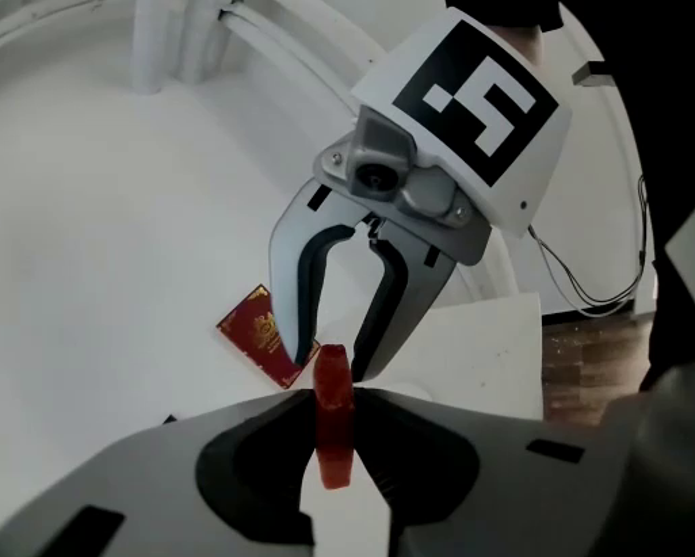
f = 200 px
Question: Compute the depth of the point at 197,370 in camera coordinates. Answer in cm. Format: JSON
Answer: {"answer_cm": 43.0}

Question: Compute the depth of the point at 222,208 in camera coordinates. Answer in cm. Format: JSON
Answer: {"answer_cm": 56.4}

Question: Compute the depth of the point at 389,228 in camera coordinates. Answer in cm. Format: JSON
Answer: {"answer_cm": 11.8}

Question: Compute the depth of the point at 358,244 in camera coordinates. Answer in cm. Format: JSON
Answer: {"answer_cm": 89.1}

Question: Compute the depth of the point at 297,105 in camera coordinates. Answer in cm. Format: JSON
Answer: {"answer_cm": 71.3}

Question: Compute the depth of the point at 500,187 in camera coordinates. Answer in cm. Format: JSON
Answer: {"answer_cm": 8.3}

